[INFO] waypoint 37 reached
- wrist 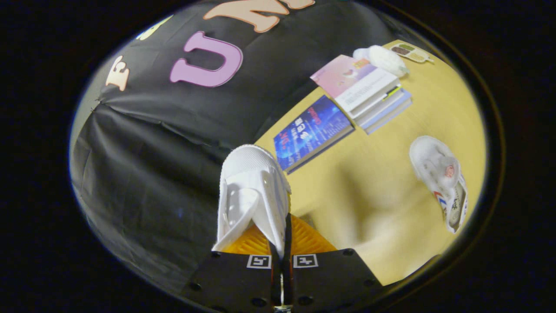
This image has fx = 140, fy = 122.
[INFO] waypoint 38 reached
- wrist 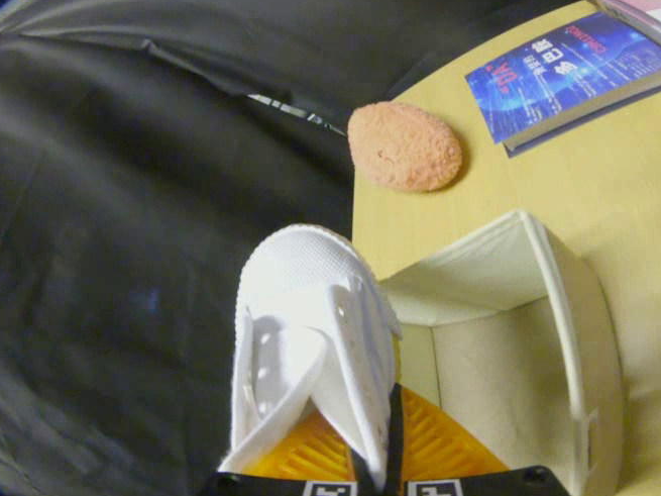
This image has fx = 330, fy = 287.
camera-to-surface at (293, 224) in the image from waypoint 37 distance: 12 centimetres
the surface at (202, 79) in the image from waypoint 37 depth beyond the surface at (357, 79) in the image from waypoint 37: 22 centimetres
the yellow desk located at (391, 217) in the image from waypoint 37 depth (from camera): 19 centimetres
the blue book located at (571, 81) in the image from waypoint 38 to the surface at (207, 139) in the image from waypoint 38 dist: 60 centimetres
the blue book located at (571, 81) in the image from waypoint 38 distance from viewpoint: 24 centimetres
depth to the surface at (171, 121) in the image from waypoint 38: 55 centimetres
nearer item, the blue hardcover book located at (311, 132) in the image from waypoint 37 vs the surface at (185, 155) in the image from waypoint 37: the blue hardcover book located at (311, 132) in the image from waypoint 37
